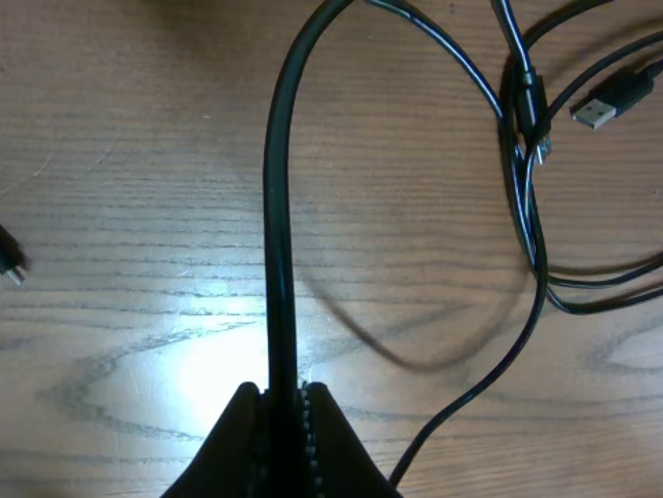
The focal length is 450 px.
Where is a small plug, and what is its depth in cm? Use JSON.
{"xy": [626, 89], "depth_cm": 21.3}
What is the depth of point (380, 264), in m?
0.23
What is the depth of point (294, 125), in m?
0.20
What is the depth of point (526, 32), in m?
0.20
